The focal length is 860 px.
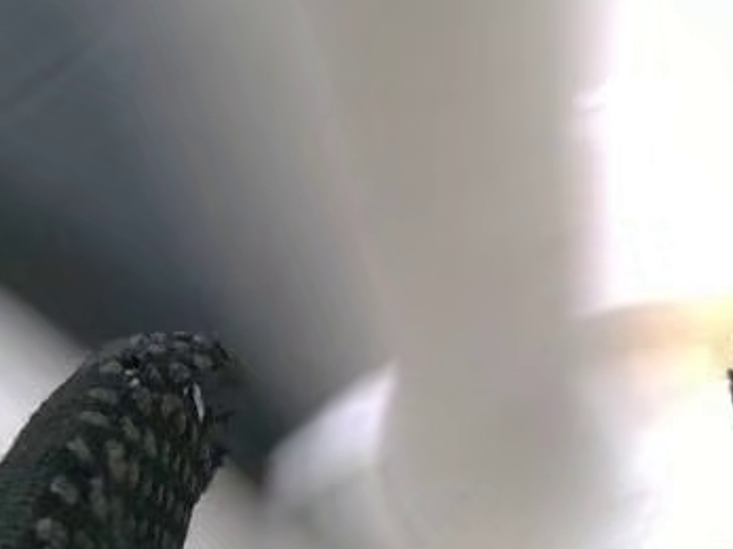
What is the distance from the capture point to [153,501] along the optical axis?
7.8 cm

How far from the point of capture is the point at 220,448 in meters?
0.099

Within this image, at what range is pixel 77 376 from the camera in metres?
0.082

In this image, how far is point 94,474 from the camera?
6.9cm

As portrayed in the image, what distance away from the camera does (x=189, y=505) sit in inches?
3.46
